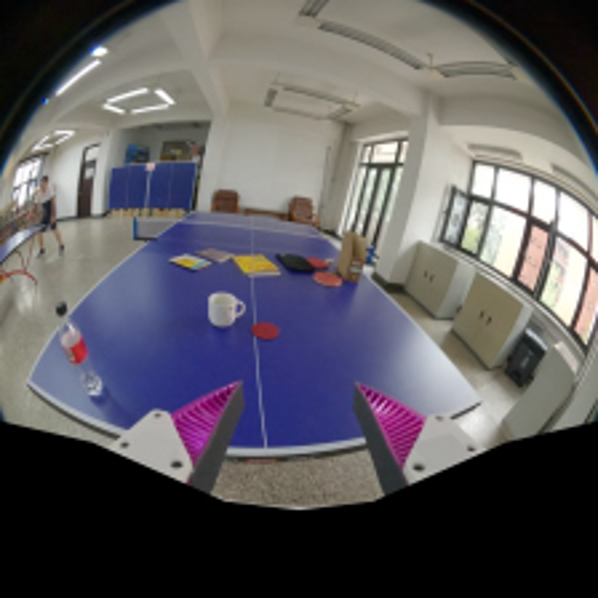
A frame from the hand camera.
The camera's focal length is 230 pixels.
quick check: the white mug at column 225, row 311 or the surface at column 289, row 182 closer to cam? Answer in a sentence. In this photo, of the white mug at column 225, row 311 and the surface at column 289, row 182, the one closer to the camera is the white mug at column 225, row 311.
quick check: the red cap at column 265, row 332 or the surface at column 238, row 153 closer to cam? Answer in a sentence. In this photo, of the red cap at column 265, row 332 and the surface at column 238, row 153, the one closer to the camera is the red cap at column 265, row 332.
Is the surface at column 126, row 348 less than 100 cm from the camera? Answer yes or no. Yes
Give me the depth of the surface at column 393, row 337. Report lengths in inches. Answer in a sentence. The depth of the surface at column 393, row 337 is 34.2 in.
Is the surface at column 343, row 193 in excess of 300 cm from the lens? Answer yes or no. Yes
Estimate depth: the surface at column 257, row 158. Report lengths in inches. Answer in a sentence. The distance between the lens and the surface at column 257, row 158 is 223.8 in.
